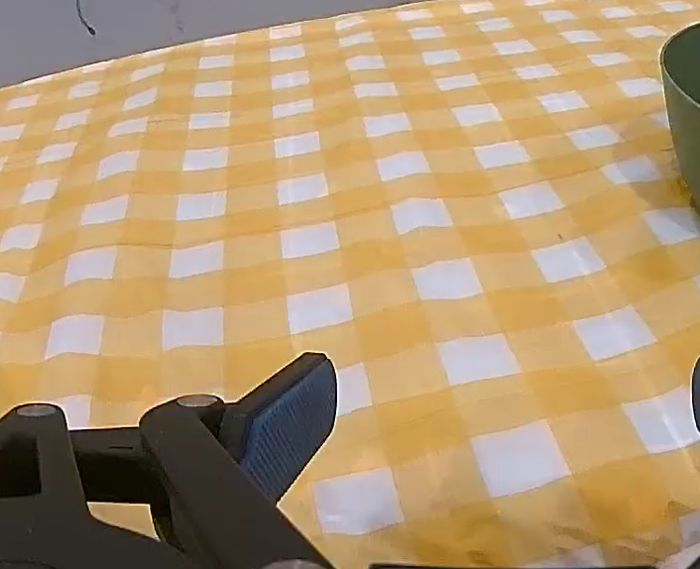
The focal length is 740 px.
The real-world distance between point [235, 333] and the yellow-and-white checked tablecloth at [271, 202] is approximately 11 centimetres.
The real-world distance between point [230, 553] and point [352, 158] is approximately 41 centimetres.
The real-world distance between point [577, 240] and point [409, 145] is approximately 14 centimetres.
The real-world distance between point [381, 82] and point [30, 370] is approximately 34 centimetres.
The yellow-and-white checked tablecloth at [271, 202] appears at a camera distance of 44 centimetres.
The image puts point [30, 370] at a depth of 34 centimetres.
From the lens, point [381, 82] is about 55 centimetres away.
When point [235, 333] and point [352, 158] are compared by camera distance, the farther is point [352, 158].
